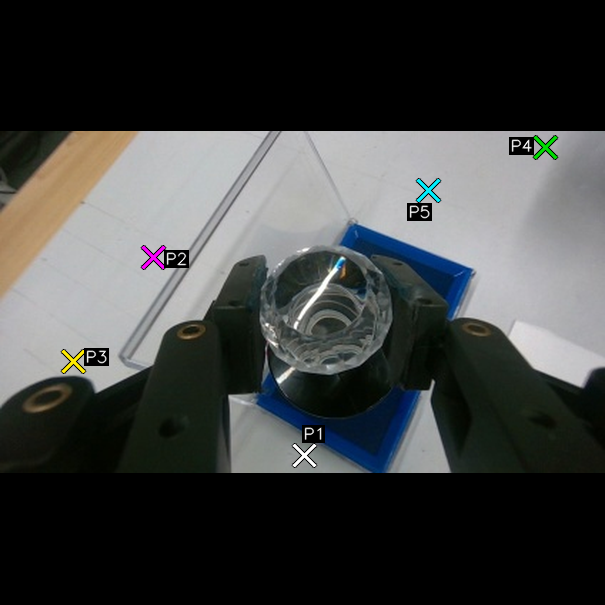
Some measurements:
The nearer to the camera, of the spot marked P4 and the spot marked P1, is the spot marked P1.
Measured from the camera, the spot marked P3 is nine inches away.
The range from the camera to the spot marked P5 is nine inches.
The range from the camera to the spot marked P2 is ten inches.
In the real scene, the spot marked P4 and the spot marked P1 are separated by eleven inches, point to point.
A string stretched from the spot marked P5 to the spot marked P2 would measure nine inches.
